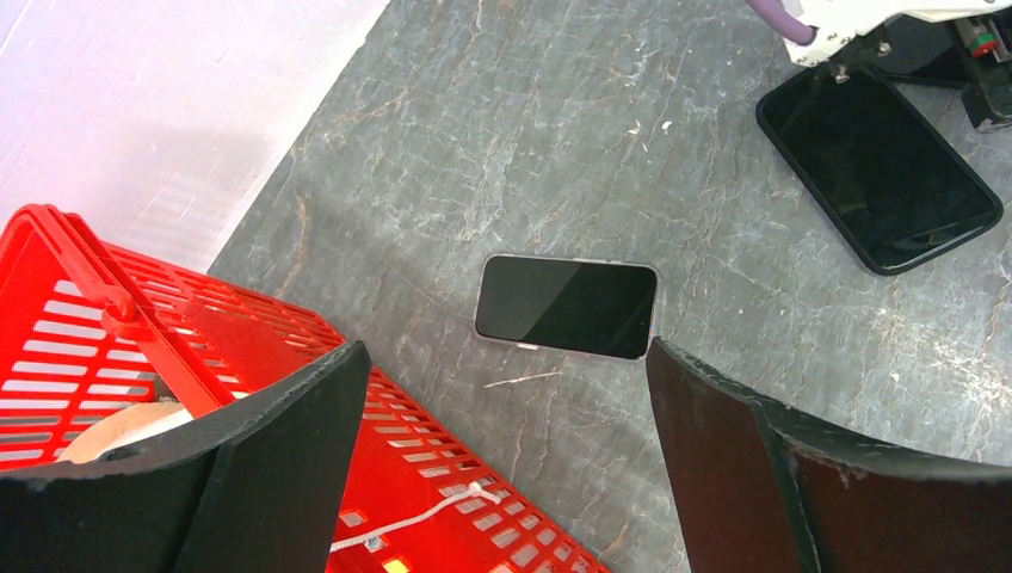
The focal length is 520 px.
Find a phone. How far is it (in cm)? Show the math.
Pixel: (571, 305)
Endpoints: (480, 293), (652, 314)
Apparent size = √((652 − 480)² + (314 − 293)²) = 173 px
True size ≈ 14.5 cm
Depth = focal length × true size / apparent size = 520 × 14.5 / 173 = 43.6 cm
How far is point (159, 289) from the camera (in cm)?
32.7
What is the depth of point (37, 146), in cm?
44.3
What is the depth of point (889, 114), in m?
0.34
